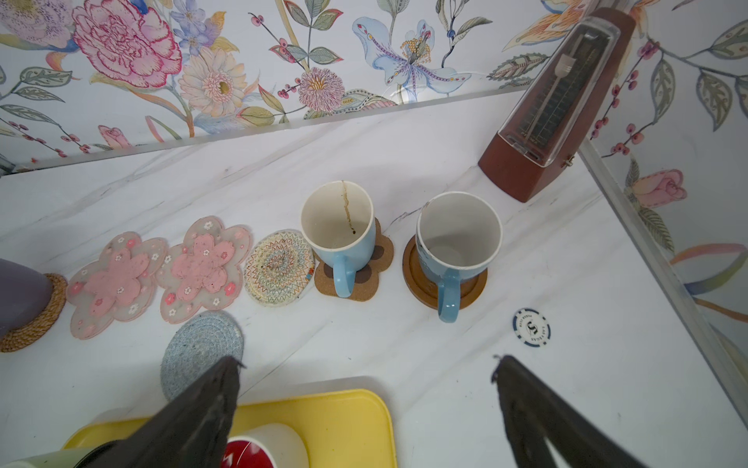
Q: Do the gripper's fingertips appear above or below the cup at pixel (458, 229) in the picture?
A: Below
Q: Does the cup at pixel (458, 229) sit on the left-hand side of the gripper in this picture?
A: No
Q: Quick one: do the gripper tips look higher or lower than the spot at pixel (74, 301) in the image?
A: Lower
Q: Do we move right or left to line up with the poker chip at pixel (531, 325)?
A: Right
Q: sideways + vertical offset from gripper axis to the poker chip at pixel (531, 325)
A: Right by 0.202 m, down by 0.158 m
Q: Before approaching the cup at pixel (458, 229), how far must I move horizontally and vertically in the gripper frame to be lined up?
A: Right by 0.116 m, down by 0.063 m
